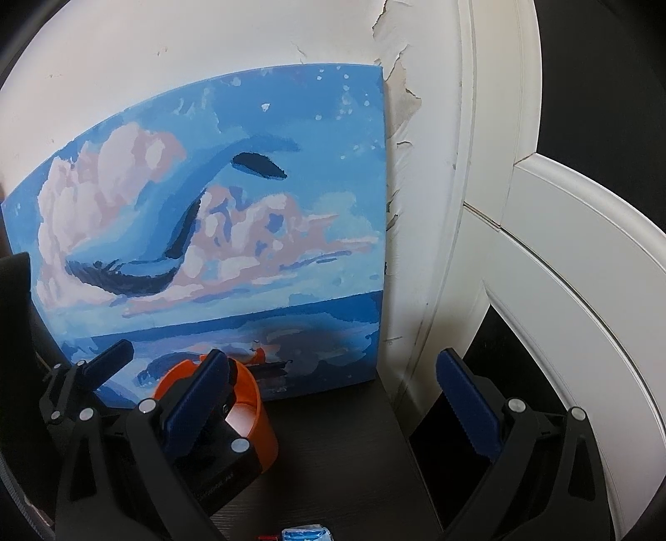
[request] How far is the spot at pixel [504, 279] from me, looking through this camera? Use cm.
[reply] about 20.9 centimetres
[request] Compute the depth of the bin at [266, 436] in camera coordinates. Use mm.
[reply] about 219 millimetres
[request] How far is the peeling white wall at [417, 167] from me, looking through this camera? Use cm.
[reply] about 23.8 centimetres
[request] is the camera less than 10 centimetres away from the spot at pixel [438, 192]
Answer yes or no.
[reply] no
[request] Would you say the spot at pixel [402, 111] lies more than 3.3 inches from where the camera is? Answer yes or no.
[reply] yes
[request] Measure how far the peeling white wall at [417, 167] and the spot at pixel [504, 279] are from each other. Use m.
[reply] about 0.144 metres
